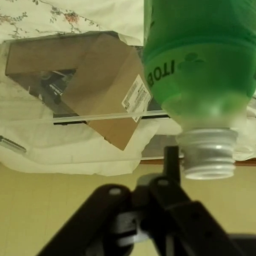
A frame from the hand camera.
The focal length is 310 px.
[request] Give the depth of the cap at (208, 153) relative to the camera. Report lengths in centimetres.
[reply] 14.3 centimetres
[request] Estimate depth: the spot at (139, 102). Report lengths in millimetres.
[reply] 877 millimetres
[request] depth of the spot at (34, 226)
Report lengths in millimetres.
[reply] 1452 millimetres
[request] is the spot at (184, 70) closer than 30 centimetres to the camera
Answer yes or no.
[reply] Yes
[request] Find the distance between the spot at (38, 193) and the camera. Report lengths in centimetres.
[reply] 149.1 centimetres
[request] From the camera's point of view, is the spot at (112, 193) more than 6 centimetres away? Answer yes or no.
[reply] Yes
